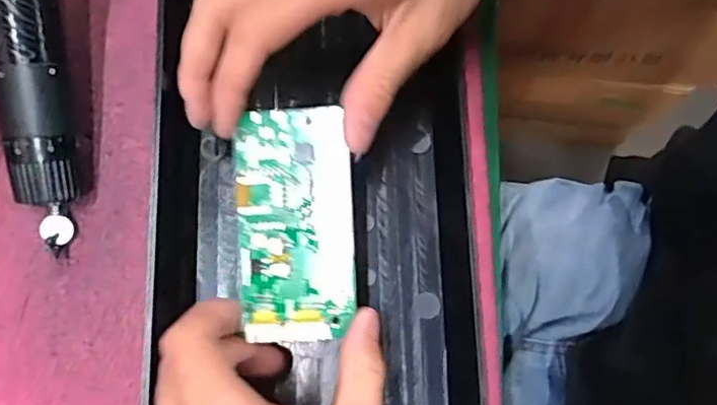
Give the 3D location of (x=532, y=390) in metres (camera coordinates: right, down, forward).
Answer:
(0.136, 0.146, 0.479)

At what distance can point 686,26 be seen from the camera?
27.71 inches

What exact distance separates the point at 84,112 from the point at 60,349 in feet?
0.389

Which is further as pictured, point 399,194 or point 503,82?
point 503,82

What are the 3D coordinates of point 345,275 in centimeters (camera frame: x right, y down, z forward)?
(-0.6, 3.1, 25.7)

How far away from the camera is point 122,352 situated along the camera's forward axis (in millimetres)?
285

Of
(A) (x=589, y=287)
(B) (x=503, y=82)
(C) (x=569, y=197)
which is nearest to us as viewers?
(A) (x=589, y=287)

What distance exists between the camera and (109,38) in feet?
1.041

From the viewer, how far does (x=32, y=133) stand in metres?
0.272

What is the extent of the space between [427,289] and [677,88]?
737mm

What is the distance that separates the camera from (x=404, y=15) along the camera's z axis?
0.241 m

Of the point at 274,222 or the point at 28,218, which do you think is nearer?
the point at 274,222

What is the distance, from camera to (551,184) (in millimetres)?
545

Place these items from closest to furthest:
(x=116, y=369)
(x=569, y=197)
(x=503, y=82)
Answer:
(x=116, y=369) → (x=569, y=197) → (x=503, y=82)

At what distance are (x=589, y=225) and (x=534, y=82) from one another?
459mm

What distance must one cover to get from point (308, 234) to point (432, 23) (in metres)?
0.100

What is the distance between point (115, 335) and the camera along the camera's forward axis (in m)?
0.288

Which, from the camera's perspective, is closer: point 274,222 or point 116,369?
point 274,222

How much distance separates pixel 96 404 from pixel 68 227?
0.275 ft

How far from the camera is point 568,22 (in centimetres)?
69.7

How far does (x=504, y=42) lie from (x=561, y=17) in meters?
0.073

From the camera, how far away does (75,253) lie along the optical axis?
29.7 centimetres

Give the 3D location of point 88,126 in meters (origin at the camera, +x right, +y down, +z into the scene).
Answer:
(-0.138, -0.039, 0.313)
